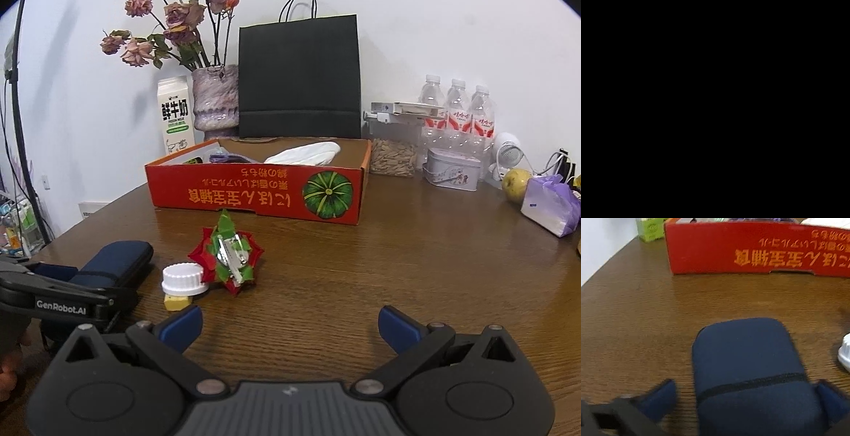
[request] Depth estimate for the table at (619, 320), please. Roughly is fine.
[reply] The camera depth at the table at (619, 320) is 25 cm.
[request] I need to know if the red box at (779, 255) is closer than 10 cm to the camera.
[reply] no
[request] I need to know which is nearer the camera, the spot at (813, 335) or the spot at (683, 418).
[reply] From the camera's viewpoint, the closer of the spot at (813, 335) and the spot at (683, 418) is the spot at (683, 418).
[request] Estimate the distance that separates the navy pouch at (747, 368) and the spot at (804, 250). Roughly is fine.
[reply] Between the navy pouch at (747, 368) and the spot at (804, 250), the distance is 20 cm.
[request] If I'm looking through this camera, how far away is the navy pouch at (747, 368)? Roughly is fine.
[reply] By my estimate, the navy pouch at (747, 368) is 14 cm from the camera.
